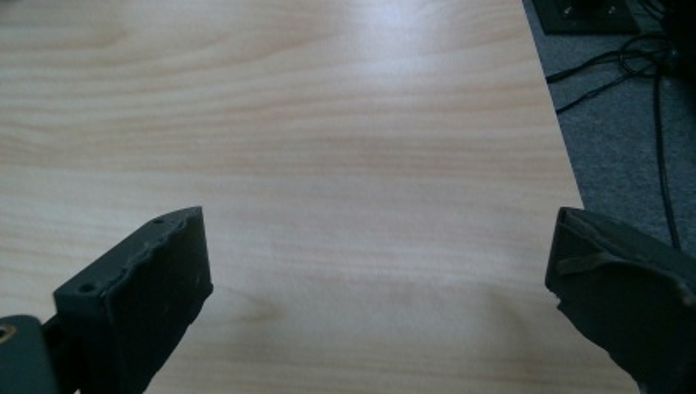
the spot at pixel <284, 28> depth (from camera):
18.2 centimeters.
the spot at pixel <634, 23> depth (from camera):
116.7 centimeters.
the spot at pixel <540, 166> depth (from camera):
13.6 centimeters.
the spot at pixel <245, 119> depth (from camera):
15.4 centimeters.
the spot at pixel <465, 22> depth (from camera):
18.0 centimeters.
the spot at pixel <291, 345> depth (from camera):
11.0 centimeters.
